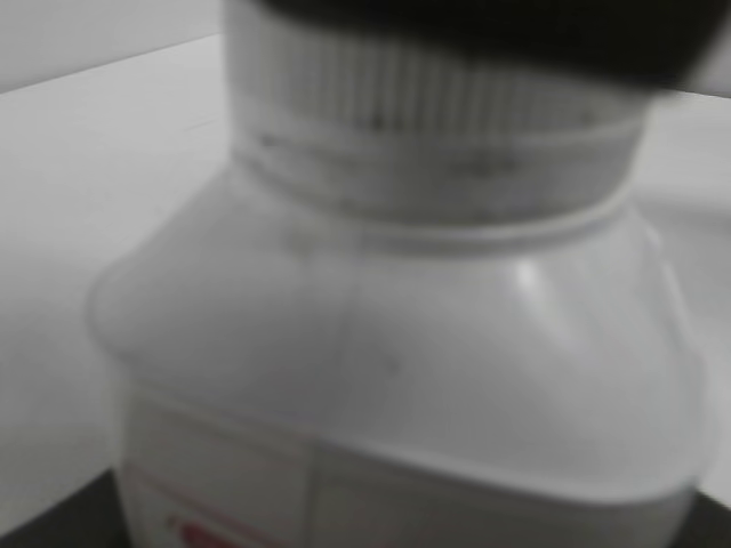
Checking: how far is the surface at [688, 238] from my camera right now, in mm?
277 mm
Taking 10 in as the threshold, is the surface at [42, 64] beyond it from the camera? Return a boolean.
true
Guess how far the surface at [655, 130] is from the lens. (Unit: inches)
16 in
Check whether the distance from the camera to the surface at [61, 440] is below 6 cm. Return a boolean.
false
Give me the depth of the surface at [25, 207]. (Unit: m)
0.25 m
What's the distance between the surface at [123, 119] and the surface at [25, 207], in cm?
13 cm
